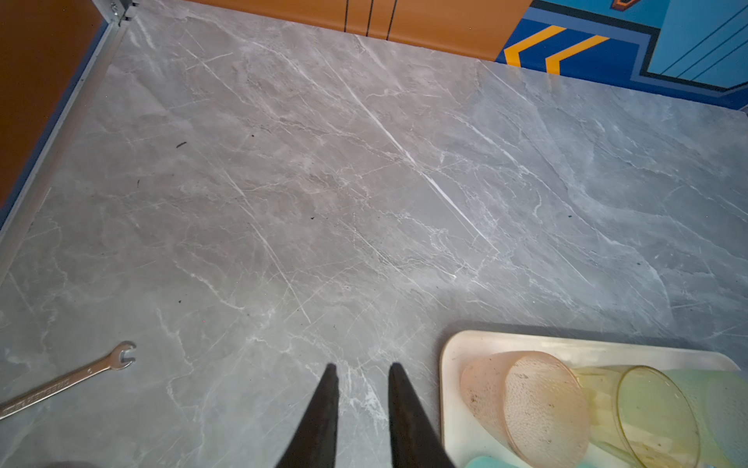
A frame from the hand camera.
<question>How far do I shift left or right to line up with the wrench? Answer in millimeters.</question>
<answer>About 215 millimetres left, I think.</answer>
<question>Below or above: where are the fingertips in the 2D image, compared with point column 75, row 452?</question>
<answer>The fingertips appear above point column 75, row 452 in the 2D image.</answer>
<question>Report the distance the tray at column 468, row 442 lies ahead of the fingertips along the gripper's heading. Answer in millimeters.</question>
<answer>Roughly 74 millimetres.</answer>
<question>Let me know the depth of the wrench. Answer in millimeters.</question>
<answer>Roughly 226 millimetres from the viewpoint.</answer>
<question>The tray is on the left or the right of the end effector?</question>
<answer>Confirmed: right.</answer>
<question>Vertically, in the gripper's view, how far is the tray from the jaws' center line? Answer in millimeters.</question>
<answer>Around 191 millimetres down, I think.</answer>
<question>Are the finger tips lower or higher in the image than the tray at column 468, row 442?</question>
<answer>In the image, the finger tips appear higher than the tray at column 468, row 442.</answer>
